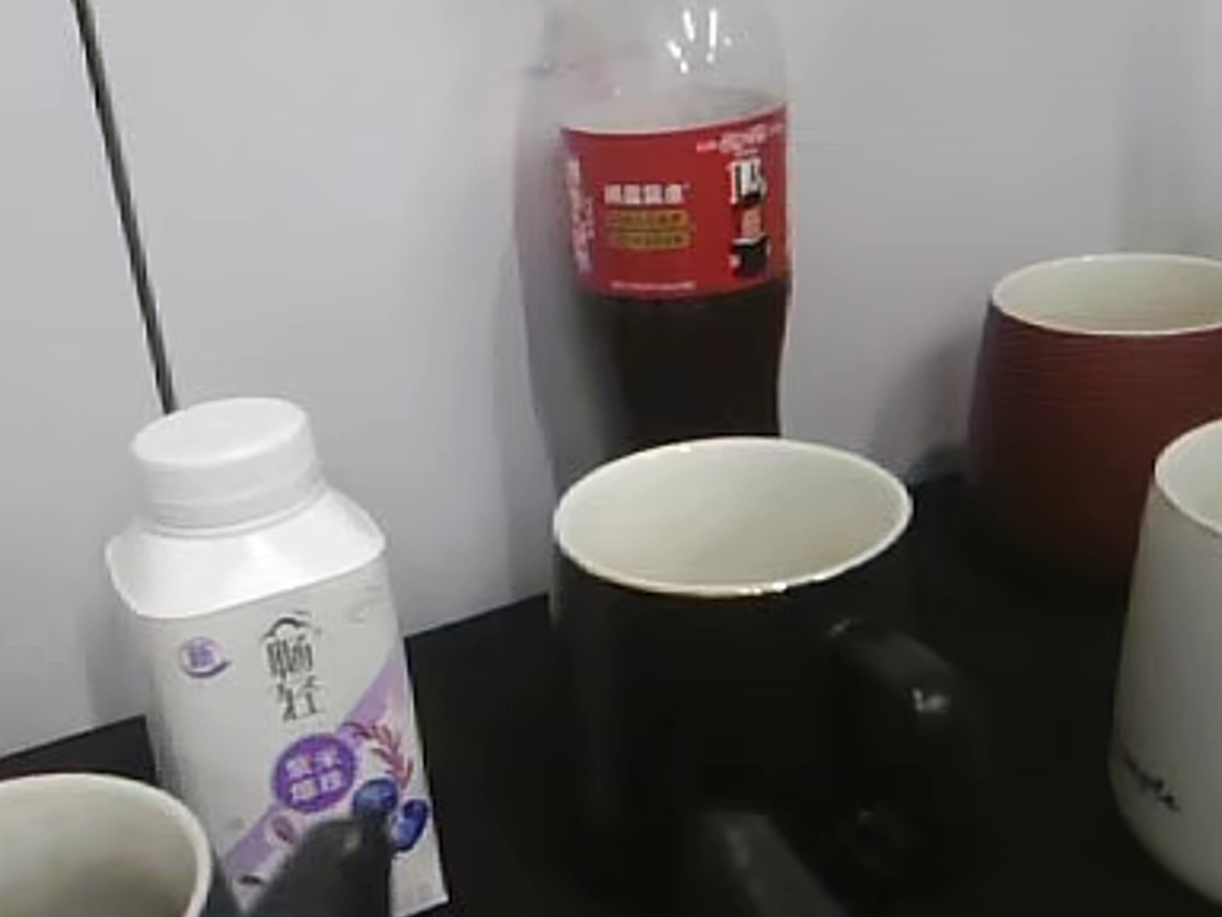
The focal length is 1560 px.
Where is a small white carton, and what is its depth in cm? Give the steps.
Pixel: (272, 663)
Edge pixels: (149, 689), (402, 641)
Span in pixels = √((402 - 149)² + (689 - 641)²) = 258 px
True span ≈ 5.5 cm
Depth = focal length × true span / span in pixels = 1560 × 5.5 / 258 = 33.3 cm
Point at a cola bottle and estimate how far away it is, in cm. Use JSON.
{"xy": [669, 167], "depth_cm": 41.0}
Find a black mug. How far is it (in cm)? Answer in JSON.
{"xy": [720, 663], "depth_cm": 32.7}
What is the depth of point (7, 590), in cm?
44.6
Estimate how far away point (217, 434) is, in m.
0.340
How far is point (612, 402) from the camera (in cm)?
45.8
